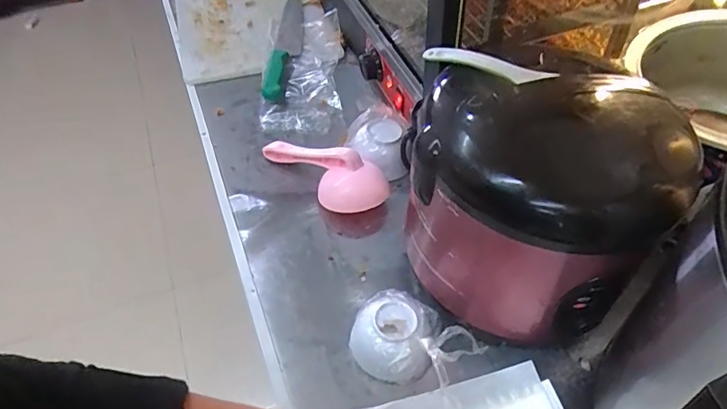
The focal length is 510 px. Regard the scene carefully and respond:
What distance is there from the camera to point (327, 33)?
3.135 feet

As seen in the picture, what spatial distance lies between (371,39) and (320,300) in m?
0.487

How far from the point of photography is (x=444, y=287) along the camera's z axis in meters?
0.572

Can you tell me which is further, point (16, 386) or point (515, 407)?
point (515, 407)

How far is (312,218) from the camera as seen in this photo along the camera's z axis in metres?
0.698

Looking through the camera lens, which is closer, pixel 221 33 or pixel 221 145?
pixel 221 145

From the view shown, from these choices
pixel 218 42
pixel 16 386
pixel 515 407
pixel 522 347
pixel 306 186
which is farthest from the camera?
pixel 218 42

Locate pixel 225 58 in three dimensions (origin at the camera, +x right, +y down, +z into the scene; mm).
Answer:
(-246, -261, 916)

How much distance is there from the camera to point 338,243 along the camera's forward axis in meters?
0.669

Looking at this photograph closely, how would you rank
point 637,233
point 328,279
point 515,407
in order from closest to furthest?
point 637,233, point 515,407, point 328,279

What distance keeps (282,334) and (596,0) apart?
57.0cm

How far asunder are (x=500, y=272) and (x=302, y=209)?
30.0 centimetres

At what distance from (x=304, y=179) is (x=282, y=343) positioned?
26.1cm

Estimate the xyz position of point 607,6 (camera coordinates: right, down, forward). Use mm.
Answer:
(317, -257, 664)

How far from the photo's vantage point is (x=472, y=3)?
1.808 feet

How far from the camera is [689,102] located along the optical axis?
69.1 cm

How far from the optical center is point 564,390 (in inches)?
21.31

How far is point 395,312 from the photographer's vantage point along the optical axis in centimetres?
53.9

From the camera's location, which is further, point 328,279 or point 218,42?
point 218,42

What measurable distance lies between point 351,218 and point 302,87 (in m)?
0.295

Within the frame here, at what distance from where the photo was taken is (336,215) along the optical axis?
0.694 m

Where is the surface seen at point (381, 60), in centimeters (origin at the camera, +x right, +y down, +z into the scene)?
(2.9, -22.8, 81.1)

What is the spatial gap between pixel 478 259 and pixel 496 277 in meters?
0.025
